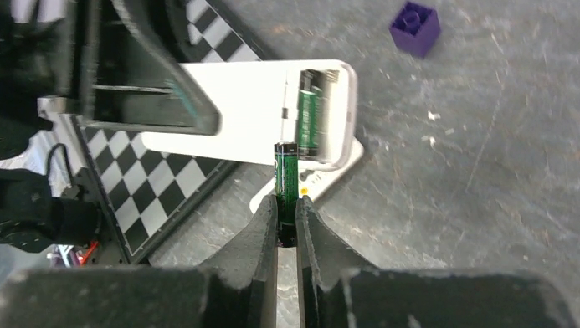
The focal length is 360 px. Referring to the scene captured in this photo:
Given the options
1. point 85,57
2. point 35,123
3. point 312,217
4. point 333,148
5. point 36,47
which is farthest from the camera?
point 35,123

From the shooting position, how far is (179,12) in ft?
0.824

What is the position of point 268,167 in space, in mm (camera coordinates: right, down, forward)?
(-25, 4, 416)

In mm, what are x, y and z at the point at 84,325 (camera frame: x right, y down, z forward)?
(-18, 14, 32)

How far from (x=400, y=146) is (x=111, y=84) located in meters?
0.255

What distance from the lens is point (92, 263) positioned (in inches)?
19.40

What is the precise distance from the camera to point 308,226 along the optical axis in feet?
0.350

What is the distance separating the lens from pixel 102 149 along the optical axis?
0.539 m

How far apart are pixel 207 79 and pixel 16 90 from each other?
175 millimetres

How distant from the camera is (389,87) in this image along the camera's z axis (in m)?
0.371

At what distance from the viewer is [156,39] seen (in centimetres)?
21.2

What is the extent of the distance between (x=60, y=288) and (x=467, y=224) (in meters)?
0.325

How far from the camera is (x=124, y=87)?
21.0 cm

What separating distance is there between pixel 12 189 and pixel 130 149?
0.144 meters

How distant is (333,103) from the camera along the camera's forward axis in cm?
17.5

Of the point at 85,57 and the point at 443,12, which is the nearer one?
the point at 85,57

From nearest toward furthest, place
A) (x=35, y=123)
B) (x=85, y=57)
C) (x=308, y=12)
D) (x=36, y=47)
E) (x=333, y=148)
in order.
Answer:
(x=333, y=148)
(x=85, y=57)
(x=36, y=47)
(x=35, y=123)
(x=308, y=12)

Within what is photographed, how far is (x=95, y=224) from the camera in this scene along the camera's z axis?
498 millimetres

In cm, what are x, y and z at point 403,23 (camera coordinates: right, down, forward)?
(10.9, -13.5, 34.4)

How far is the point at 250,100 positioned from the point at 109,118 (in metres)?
0.092

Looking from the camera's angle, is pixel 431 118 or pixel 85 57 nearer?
pixel 85 57
